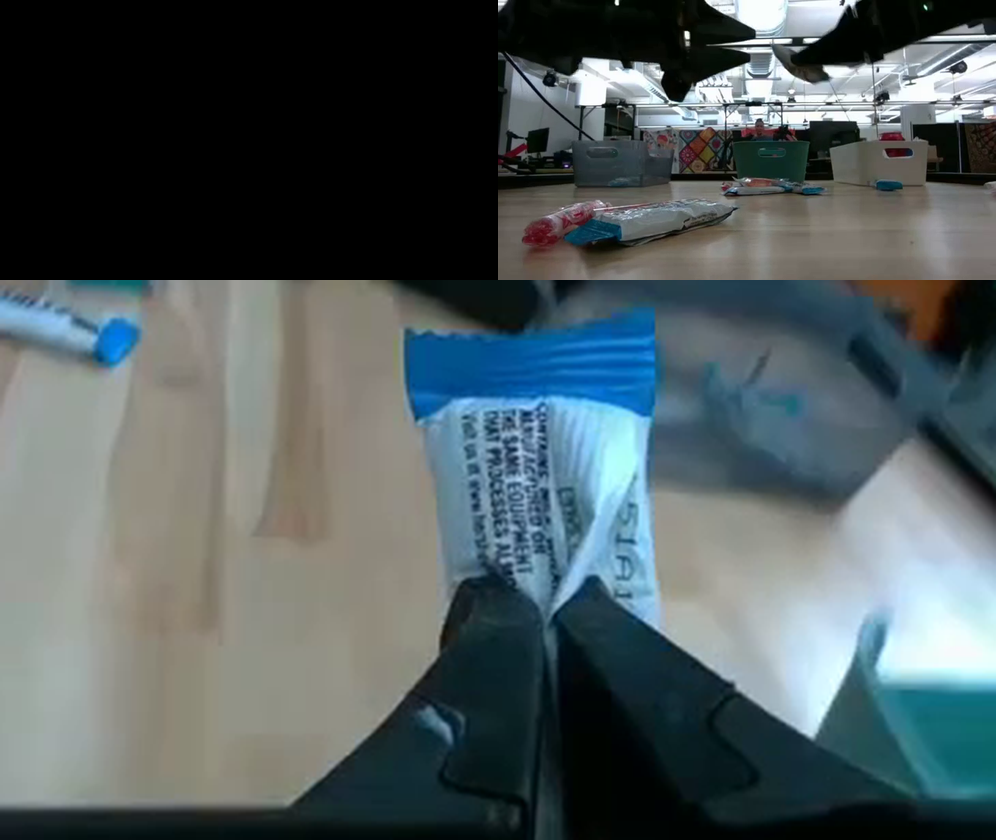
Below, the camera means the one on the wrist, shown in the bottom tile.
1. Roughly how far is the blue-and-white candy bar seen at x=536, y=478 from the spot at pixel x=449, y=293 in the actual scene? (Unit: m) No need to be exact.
About 0.08 metres, straight-line.
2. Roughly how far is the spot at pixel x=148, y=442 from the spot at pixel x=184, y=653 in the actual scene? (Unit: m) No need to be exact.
About 0.11 metres, straight-line.
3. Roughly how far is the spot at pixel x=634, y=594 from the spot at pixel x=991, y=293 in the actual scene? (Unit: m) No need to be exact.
About 3.27 metres, straight-line.
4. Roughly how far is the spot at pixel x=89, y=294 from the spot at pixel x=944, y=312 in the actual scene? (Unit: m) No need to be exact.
About 3.04 metres, straight-line.
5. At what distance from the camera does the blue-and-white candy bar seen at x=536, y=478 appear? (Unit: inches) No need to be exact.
Looks like 4 inches.
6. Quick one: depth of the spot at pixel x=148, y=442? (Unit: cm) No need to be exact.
Close to 35 centimetres.
